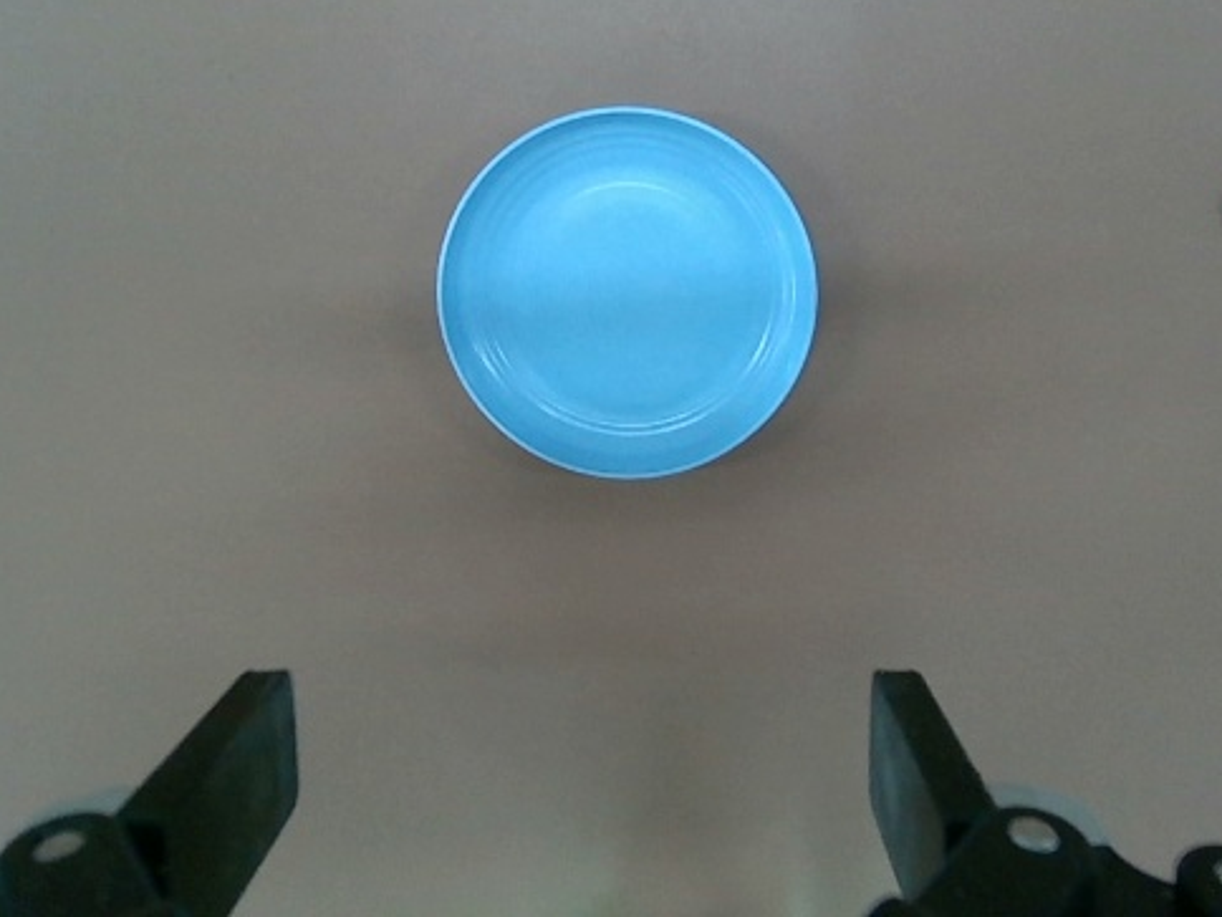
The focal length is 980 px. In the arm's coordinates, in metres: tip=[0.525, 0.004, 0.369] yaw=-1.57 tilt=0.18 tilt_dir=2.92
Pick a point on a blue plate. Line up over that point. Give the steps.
Blue plate: at (624, 274)
Where the gripper would land: (653, 256)
Offset right in the picture ≈ -0.016 m
Offset up in the picture ≈ -0.009 m
Picture right, in the arm's axes = (cos(yaw), sin(yaw)) = (cos(-1.57), sin(-1.57)) = (0.001, -1.000)
Picture up, in the arm's axes = (-sin(yaw), cos(yaw)) = (1.000, 0.001)
Move = offset right × picture right + offset up × picture up = -0.016 × (0.001, -1.000) + (-0.009) × (1.000, 0.001) = (-0.009, 0.016) m
New position = tip + move = (0.525, 0.004) + (-0.009, 0.016) = (0.516, 0.020) m
Length of the move = √((-0.009)² + 0.016²) = 0.018 m
Already lined up (within 0.02 m)? 0.018 < 0.02, so yes
